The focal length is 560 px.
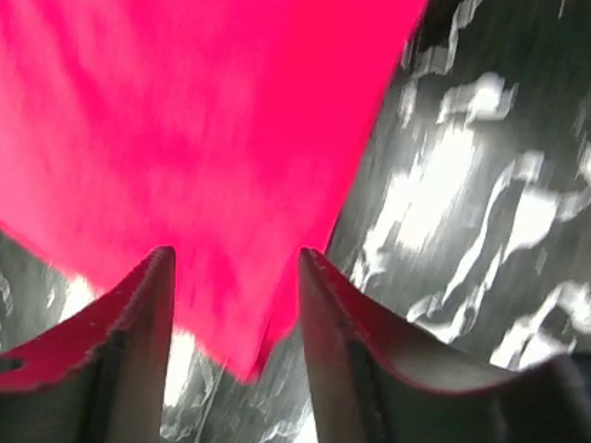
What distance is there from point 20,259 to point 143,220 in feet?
0.441

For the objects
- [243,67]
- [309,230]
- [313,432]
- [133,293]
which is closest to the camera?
[133,293]

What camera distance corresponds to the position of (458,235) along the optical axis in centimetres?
22.6

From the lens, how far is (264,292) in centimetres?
23.0

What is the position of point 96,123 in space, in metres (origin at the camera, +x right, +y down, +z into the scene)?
(-0.085, -0.042, 0.229)

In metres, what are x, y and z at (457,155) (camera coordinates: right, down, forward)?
(0.059, -0.025, 0.211)

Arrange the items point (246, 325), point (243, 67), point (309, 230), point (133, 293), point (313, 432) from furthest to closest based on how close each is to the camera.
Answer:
point (313, 432)
point (246, 325)
point (309, 230)
point (243, 67)
point (133, 293)

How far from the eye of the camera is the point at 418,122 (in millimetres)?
210

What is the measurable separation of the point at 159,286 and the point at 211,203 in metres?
0.110

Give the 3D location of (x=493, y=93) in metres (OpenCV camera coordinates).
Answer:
(0.068, -0.044, 0.197)

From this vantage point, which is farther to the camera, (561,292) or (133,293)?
(561,292)

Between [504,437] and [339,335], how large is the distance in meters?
0.048

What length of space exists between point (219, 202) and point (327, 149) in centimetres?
5.1

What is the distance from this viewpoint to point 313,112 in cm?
19.5

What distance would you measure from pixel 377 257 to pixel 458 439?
0.635ft

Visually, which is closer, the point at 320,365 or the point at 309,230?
the point at 320,365

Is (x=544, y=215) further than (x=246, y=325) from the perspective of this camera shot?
No

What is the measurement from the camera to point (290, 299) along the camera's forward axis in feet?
0.754

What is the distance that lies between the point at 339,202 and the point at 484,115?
6.0cm

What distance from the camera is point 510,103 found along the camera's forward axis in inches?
7.76

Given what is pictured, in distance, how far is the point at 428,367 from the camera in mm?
74

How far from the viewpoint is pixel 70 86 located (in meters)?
0.226

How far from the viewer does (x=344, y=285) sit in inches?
4.52
